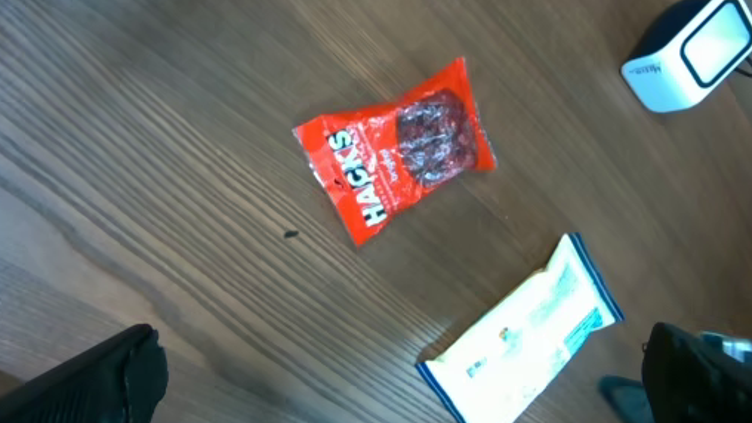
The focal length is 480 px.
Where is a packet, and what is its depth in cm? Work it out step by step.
Position in the image: (385, 150)
Opposite edges: (325, 187), (476, 112)
Apparent size = sqrt((476 - 325)^2 + (187 - 112)^2) = 169 px
Physical size ≈ 15.3 cm
Depth = focal length * physical size / apparent size = 480 * 15.3 / 169 = 43.5 cm
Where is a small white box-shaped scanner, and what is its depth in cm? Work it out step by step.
Position in the image: (697, 40)
Opposite edges: (660, 15), (721, 79)
Apparent size = sqrt((721 - 660)^2 + (79 - 15)^2) = 88 px
Physical size ≈ 10.2 cm
Depth = focal length * physical size / apparent size = 480 * 10.2 / 88 = 55.6 cm
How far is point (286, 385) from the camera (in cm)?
42.0
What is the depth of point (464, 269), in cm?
49.3
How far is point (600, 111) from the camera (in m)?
0.559
